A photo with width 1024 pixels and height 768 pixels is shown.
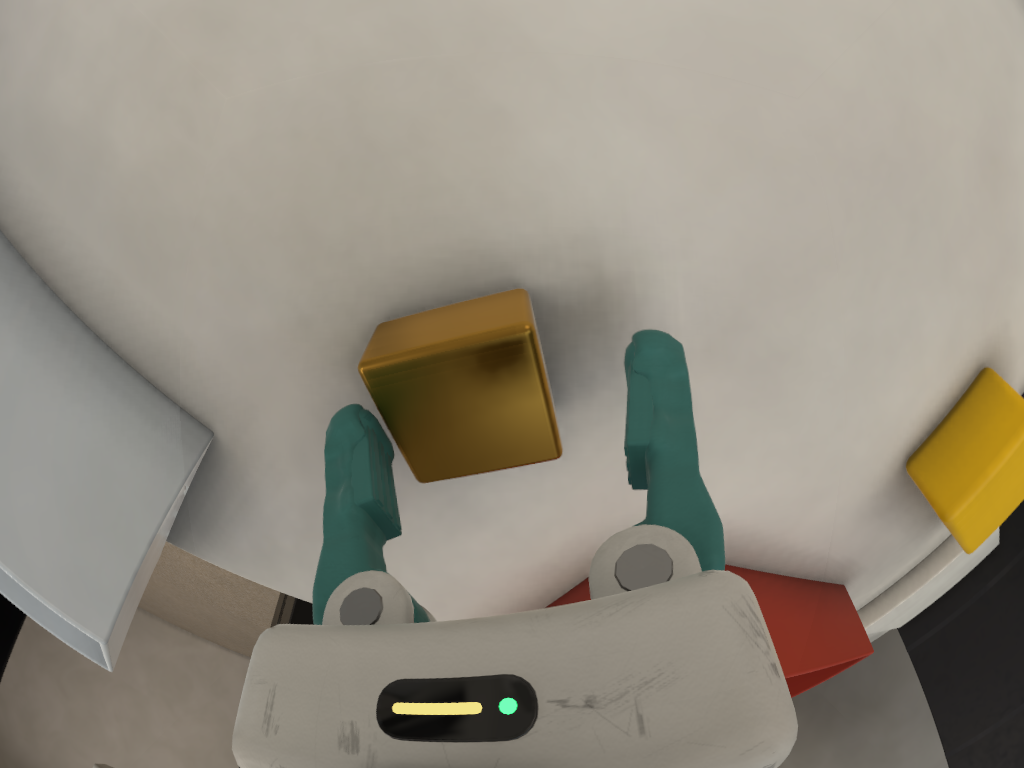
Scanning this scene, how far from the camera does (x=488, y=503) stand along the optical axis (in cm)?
19.0

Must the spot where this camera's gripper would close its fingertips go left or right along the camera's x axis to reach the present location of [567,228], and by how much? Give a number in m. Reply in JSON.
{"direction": "right", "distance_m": 0.020}

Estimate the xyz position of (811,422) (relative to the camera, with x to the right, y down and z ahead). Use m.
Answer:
(0.148, 0.019, 0.172)

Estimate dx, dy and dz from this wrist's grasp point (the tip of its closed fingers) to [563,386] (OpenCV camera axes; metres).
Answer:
(0.022, -0.003, 0.030)

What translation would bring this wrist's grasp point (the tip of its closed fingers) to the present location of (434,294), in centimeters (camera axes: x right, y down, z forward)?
(-2.1, -3.2, 0.7)

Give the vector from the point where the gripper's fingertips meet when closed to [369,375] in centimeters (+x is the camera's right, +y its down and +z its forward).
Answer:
(-3.7, -0.6, -0.9)

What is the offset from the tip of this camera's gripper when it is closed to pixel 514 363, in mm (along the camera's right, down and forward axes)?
(4, -9, -9)

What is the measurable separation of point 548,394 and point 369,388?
0.052 meters

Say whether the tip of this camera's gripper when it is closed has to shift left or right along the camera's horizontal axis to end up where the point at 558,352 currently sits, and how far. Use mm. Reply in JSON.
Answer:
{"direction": "right", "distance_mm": 20}

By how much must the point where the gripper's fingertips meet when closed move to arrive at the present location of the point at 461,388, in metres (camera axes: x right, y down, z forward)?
(-0.011, -0.003, -0.005)

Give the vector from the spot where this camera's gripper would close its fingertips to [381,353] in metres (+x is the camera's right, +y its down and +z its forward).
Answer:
(-0.033, -0.012, -0.008)

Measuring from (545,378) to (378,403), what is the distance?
4.9 centimetres

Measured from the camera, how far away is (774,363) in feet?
0.495

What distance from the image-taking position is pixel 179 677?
2.081m

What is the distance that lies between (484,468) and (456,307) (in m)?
0.053

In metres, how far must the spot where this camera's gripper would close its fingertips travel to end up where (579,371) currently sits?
0.039

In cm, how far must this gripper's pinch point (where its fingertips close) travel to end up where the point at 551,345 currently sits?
3.1

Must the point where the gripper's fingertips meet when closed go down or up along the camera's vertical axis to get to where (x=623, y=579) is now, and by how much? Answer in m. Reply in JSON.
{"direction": "down", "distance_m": 0.026}

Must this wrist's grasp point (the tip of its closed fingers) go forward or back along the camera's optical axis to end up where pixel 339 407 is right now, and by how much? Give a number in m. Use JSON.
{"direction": "forward", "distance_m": 0.032}

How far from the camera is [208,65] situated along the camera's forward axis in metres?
0.079
